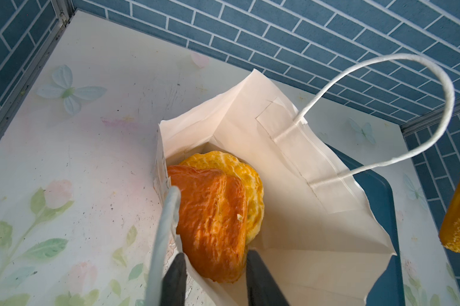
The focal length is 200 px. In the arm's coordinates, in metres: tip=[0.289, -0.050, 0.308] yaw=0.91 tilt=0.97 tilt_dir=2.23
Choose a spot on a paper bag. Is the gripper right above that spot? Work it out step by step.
Paper bag: at (319, 227)
Going straight down, the gripper lands at: (155, 254)
Offset right in the image ≈ 0.154 m
Offset up in the image ≈ 0.023 m
Image right, in the arm's axes = (cos(yaw), sin(yaw)) = (cos(0.91), sin(0.91)) = (0.614, 0.790)
Image up, in the arm's axes = (-sin(yaw), cos(yaw)) = (-0.790, 0.614)
Move = offset right · image right + offset up · image up = 0.154 · (0.614, 0.790) + 0.023 · (-0.790, 0.614) = (0.076, 0.136) m
Goal = tip + move = (0.289, -0.050) + (0.076, 0.136) = (0.365, 0.086) m
Length of the move = √(0.076² + 0.136²) = 0.156 m
Lined up (within 0.02 m)? 0.156 ≥ 0.02, so no
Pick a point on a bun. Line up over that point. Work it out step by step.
Bun: at (212, 224)
Going straight down, the gripper lands at: (155, 254)
Offset right in the image ≈ 0.031 m
Offset up in the image ≈ 0.025 m
Image right, in the arm's axes = (cos(yaw), sin(yaw)) = (cos(0.91), sin(0.91)) = (0.614, 0.790)
Image up, in the arm's axes = (-sin(yaw), cos(yaw)) = (-0.790, 0.614)
Move = offset right · image right + offset up · image up = 0.031 · (0.614, 0.790) + 0.025 · (-0.790, 0.614) = (-0.001, 0.040) m
Goal = tip + move = (0.289, -0.050) + (-0.001, 0.040) = (0.288, -0.010) m
Length of the move = √((-0.001)² + 0.040²) = 0.040 m
Lined up already (within 0.02 m)? 0.040 ≥ 0.02, so no
